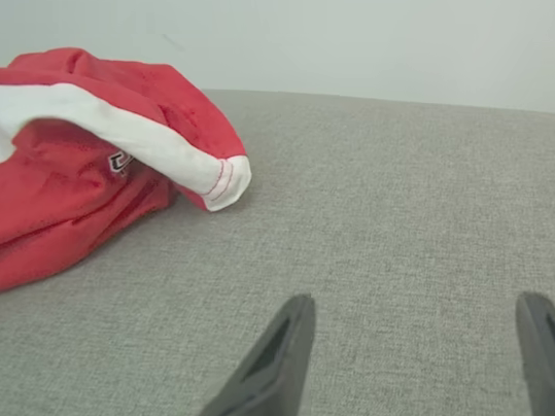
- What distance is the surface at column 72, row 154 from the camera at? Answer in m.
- I'd estimate 0.264 m.
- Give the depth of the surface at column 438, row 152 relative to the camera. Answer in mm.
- The depth is 339 mm.
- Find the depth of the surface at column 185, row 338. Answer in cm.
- 22.5 cm from the camera.
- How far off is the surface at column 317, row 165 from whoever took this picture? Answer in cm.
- Around 33.9 cm.
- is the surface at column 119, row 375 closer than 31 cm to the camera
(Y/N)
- Y
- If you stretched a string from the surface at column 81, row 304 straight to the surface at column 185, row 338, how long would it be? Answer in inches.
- I get 2.3 in.
